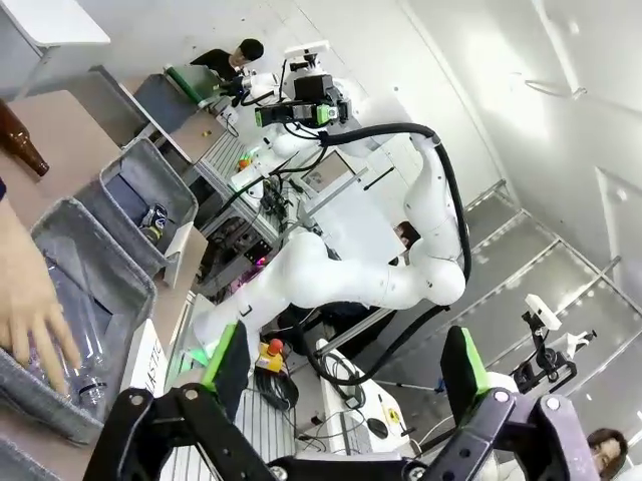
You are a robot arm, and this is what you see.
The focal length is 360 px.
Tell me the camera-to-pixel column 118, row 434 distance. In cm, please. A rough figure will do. 8cm from the camera.
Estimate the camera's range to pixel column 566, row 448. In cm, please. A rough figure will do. Roughly 7cm from the viewpoint.
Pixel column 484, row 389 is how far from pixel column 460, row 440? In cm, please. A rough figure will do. The distance is about 3cm.
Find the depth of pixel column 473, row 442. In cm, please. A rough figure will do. 7cm, roughly.
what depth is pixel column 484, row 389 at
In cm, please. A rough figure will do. Close to 10cm.
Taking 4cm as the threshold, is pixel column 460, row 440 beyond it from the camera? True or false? True.
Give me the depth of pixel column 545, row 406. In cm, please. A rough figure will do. 8cm, roughly.
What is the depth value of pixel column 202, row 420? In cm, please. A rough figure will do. About 9cm from the camera.
